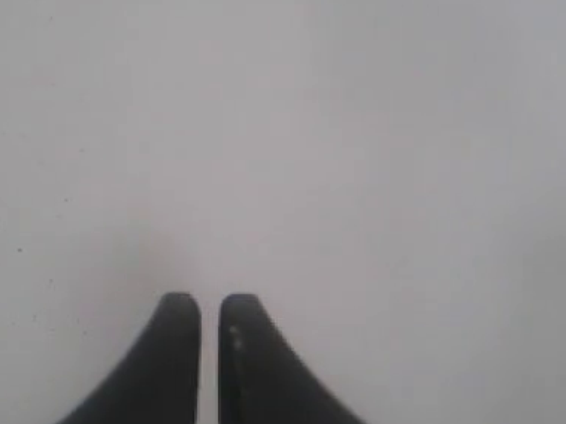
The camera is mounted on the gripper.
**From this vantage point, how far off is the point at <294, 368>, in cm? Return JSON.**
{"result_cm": 9.1}

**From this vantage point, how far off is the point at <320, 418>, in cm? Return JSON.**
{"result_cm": 8.0}

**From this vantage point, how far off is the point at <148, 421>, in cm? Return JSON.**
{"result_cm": 7.6}

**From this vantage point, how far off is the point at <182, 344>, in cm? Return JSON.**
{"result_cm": 9.7}

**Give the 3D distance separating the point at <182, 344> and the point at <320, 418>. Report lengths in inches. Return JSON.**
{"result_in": 1.0}

